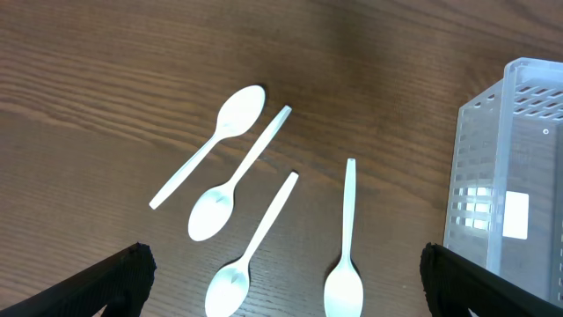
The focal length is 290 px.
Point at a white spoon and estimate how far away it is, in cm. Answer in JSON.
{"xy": [212, 210], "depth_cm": 29.4}
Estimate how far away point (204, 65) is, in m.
0.314
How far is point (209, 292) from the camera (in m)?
0.285
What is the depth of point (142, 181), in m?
0.301
